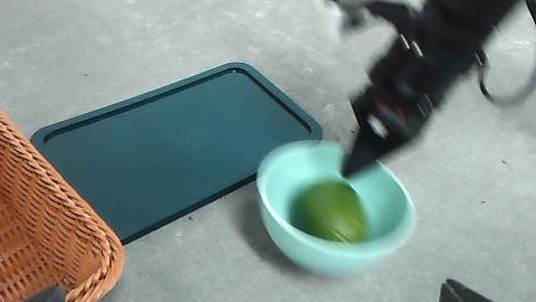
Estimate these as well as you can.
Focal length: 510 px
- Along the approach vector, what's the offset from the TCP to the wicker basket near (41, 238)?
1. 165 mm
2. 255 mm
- 2. 255 mm
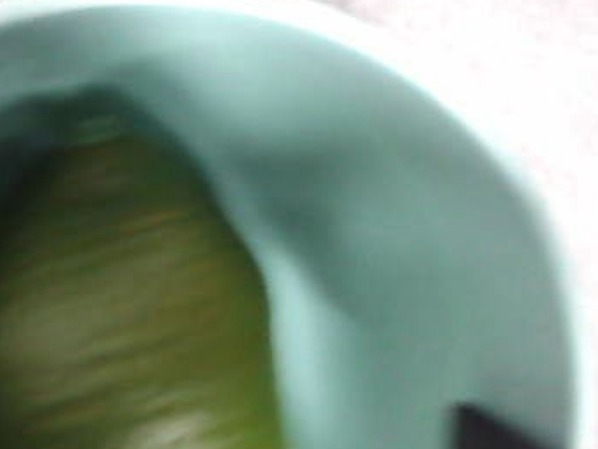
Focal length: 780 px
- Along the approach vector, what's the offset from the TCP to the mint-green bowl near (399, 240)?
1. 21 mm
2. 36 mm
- 1. 21 mm
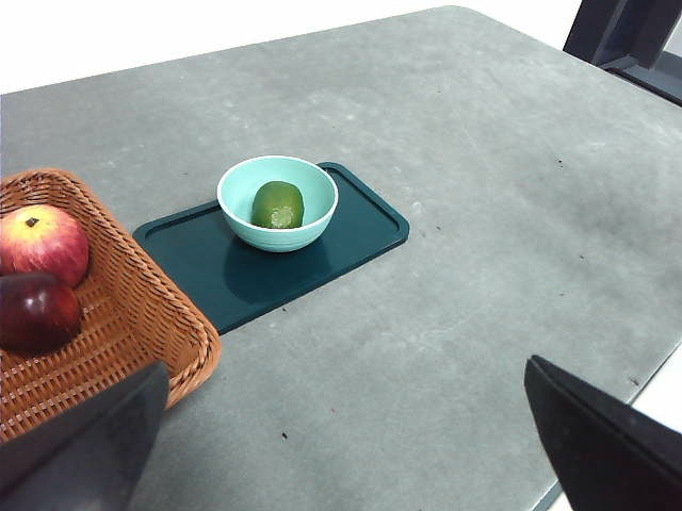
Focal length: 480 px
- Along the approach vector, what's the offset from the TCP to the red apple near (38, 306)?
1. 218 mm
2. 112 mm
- 1. 218 mm
